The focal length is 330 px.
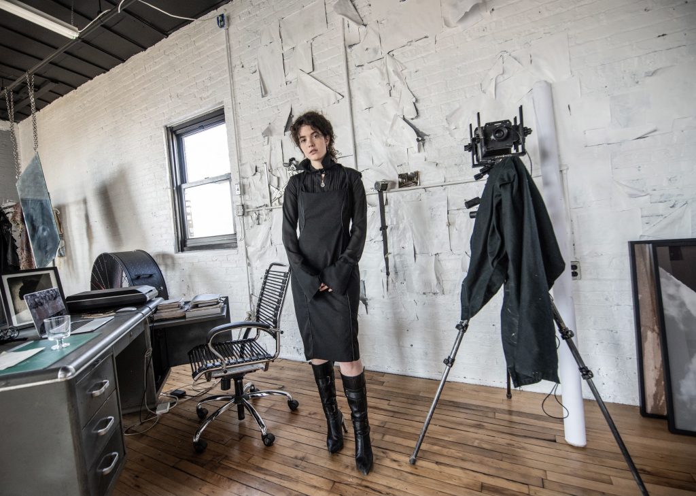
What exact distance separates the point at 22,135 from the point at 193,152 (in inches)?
186

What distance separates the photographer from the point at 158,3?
3271 millimetres

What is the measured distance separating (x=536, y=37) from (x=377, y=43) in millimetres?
1095

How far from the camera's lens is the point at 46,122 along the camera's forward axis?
5.53m

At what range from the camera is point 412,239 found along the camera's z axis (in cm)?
252

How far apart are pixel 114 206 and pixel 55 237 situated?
0.78m

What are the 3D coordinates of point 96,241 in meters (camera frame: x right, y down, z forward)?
(-3.82, -0.09, 5.02)

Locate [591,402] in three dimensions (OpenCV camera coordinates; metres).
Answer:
(1.52, 0.96, 2.06)

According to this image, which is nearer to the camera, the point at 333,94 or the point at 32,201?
the point at 333,94

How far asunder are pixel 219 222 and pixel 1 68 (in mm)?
3782

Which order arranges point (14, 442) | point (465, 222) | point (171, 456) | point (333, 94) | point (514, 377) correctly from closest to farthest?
1. point (14, 442)
2. point (514, 377)
3. point (171, 456)
4. point (465, 222)
5. point (333, 94)

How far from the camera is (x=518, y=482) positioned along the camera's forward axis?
1455 mm

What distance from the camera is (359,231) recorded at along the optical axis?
1.68 m

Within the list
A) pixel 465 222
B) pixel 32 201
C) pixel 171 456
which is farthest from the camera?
pixel 32 201

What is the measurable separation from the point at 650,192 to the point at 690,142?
11.9 inches

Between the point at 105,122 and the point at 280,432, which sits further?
the point at 105,122

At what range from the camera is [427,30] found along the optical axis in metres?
2.34

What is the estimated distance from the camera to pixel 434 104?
7.75ft

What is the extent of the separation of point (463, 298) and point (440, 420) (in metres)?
0.85

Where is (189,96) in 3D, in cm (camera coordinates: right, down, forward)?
(-176, -168, 369)

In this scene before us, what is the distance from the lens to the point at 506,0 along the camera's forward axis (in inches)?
83.0

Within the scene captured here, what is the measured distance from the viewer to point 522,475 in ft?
4.92

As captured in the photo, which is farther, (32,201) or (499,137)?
(32,201)
